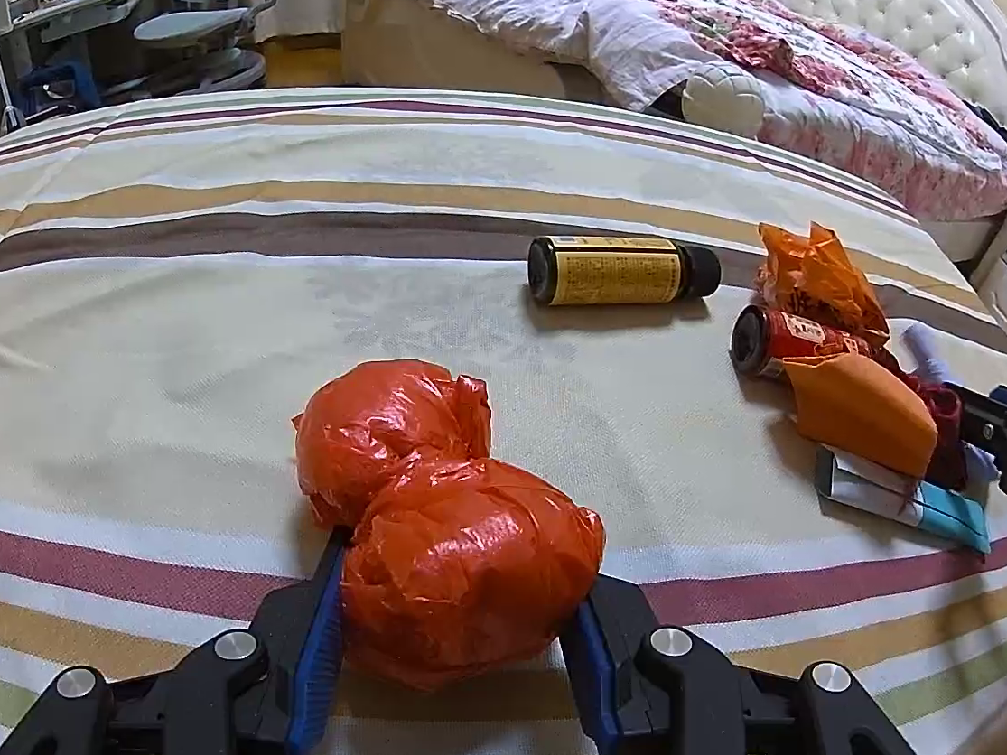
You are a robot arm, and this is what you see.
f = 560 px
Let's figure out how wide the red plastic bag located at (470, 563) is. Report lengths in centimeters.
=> Probably around 4.0 cm.
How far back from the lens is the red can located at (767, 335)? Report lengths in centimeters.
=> About 15.8 cm from the camera.
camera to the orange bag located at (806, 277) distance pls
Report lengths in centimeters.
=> Around 16.6 cm.
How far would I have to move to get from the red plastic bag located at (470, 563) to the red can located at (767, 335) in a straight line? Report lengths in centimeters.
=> Around 13.1 cm.
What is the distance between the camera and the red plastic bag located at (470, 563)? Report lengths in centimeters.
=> It's about 8.5 cm away.
